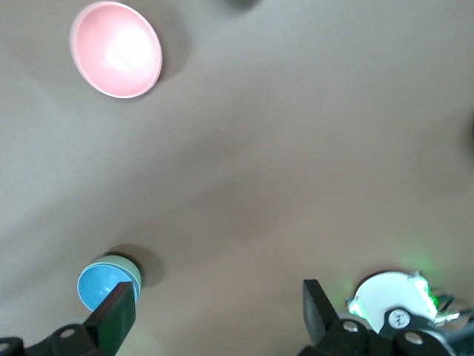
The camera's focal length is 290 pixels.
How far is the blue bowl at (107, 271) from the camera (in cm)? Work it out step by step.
Physical size ≈ 13.7 cm
Opposite edges: (77, 288), (139, 275)
Size in pixels = √((139 − 77)² + (288 − 275)²) = 63 px
Depth = focal length × physical size / size in pixels = 290 × 13.7 / 63 = 63.1 cm
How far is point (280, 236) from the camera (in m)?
0.64
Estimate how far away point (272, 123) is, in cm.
52.9
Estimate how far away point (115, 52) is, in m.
0.48
